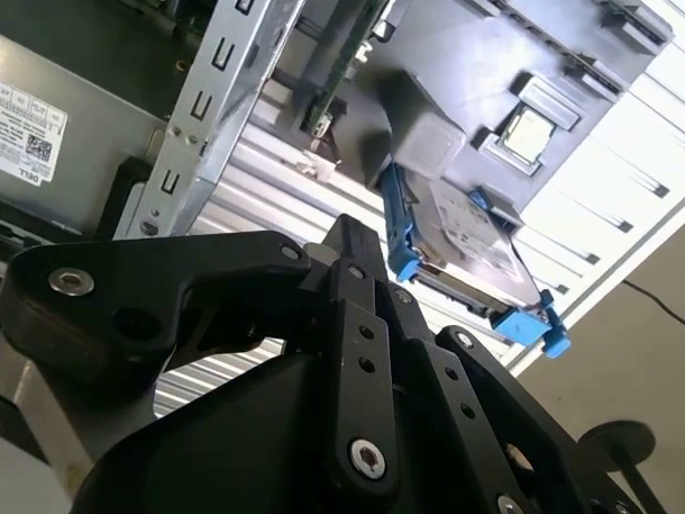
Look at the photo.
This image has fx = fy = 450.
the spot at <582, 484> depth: 3.1 inches
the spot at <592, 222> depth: 15.6 inches
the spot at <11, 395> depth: 2.8 inches
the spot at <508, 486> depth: 2.7 inches
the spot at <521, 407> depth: 3.8 inches
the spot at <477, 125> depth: 13.5 inches
